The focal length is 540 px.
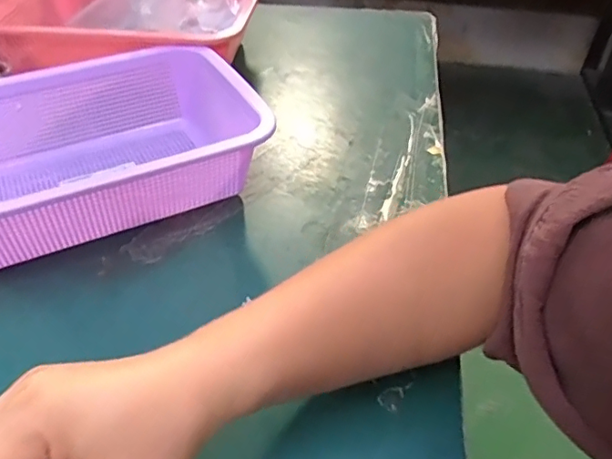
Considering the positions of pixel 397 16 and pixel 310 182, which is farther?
pixel 397 16

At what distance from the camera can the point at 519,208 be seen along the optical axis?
0.987 feet

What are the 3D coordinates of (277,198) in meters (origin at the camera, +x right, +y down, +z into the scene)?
(-0.024, -0.026, 0.452)

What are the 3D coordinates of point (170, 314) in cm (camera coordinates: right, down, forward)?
(-9.5, 6.0, 37.4)

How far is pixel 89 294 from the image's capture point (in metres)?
0.374

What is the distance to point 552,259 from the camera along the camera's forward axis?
25.9 centimetres

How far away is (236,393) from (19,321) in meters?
0.206

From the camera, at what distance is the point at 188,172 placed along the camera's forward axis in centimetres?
39.7

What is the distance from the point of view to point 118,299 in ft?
1.226

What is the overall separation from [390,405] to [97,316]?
0.200 m

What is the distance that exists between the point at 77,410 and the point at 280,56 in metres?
0.517

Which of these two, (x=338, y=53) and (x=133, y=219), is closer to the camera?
(x=133, y=219)

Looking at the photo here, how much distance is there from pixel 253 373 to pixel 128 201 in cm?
20.8

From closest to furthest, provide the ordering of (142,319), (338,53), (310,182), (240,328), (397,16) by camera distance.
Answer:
1. (240,328)
2. (142,319)
3. (310,182)
4. (338,53)
5. (397,16)

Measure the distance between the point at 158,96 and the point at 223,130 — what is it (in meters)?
0.099

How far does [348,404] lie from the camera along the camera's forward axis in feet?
1.046

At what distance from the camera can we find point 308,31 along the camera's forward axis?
68.6 cm

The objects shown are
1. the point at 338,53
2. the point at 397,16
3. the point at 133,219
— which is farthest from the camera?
the point at 397,16

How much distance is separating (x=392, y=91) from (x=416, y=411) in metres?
0.369

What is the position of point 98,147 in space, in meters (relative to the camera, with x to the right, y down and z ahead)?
(-0.198, -0.078, 0.507)

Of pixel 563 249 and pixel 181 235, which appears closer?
pixel 563 249

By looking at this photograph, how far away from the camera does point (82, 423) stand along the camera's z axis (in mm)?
196

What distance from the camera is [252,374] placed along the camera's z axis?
0.774 ft
